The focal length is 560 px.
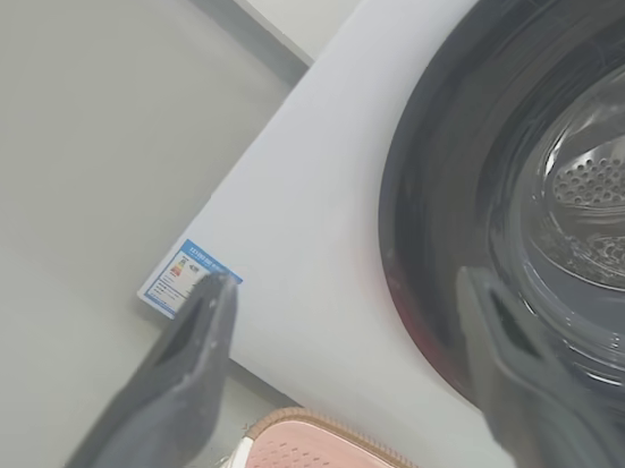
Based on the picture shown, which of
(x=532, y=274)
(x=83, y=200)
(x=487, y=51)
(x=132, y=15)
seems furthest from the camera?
(x=132, y=15)

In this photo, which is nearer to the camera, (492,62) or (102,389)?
(492,62)

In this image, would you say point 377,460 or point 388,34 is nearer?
point 388,34

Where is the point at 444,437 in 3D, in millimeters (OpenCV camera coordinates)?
(155, 240, 634)

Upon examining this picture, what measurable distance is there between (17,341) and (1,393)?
56mm

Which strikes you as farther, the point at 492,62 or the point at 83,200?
the point at 83,200

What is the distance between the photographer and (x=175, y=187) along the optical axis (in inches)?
32.06

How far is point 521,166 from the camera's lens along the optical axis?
0.419 metres

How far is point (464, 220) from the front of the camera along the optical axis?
0.437 m

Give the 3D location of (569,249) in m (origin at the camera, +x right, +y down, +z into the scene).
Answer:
(0.235, 0.015, 0.488)

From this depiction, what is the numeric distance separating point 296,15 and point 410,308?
0.796 meters

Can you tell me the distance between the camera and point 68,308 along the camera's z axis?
0.603 meters

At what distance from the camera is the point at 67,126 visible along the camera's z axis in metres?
0.761

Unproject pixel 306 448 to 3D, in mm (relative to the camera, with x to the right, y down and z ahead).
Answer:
(-5, 214, 551)

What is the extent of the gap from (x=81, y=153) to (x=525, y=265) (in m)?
0.572

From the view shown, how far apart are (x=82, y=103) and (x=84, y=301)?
327 millimetres

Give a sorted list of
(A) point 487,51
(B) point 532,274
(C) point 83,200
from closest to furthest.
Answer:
(A) point 487,51 → (B) point 532,274 → (C) point 83,200

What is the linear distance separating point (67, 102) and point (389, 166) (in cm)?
55.1

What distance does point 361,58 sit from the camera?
16.10 inches

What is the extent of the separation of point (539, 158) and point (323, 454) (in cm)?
35.7

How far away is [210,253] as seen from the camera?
565 millimetres

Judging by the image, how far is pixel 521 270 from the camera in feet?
1.573

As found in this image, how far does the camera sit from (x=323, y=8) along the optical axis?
1.077 m
